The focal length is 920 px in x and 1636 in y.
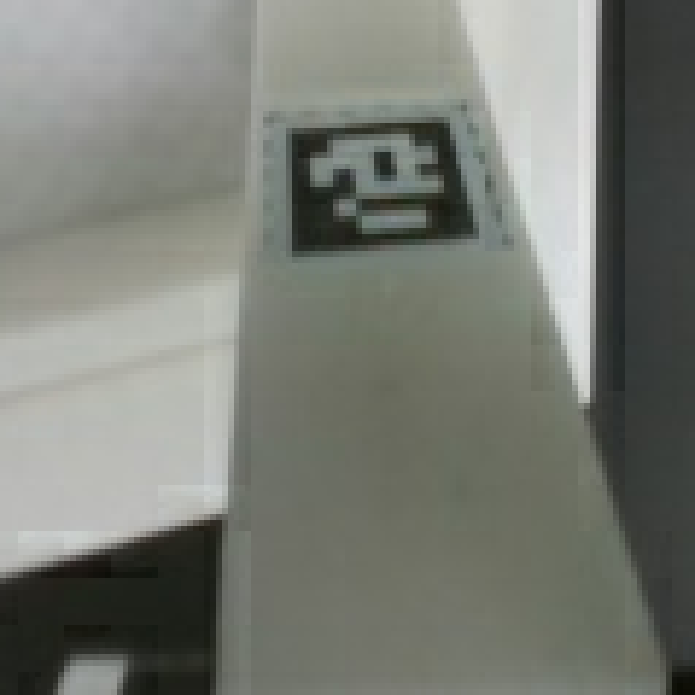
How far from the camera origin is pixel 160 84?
0.186m

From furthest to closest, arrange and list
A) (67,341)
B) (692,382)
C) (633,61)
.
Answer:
(692,382), (633,61), (67,341)

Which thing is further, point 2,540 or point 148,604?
point 148,604

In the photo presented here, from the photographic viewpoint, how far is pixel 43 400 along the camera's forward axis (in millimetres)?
171

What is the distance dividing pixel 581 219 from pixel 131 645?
118 mm

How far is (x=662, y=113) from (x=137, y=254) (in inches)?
4.56

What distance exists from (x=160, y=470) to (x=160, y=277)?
2.0cm

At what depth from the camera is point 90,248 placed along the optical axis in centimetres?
18.6

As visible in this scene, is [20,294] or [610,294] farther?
[610,294]

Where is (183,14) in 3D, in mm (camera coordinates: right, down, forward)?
(-33, -38, 183)

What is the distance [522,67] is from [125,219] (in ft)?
0.274

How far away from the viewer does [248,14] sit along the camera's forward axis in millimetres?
185

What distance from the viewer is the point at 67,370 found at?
0.171 m

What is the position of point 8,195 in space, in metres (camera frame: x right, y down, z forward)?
(-0.069, -0.018, 0.188)

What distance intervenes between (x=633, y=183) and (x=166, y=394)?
10.8 centimetres

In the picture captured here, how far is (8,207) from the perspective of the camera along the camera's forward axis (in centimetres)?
18.9

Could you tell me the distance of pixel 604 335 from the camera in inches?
8.56

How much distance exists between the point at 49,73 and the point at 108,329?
0.035 m

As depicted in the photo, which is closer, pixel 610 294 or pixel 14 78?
pixel 14 78

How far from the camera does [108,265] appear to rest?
7.11 inches

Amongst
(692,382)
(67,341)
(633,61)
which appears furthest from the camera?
(692,382)

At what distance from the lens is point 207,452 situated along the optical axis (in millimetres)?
175

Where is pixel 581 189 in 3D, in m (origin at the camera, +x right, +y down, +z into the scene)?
(0.045, -0.017, 0.175)
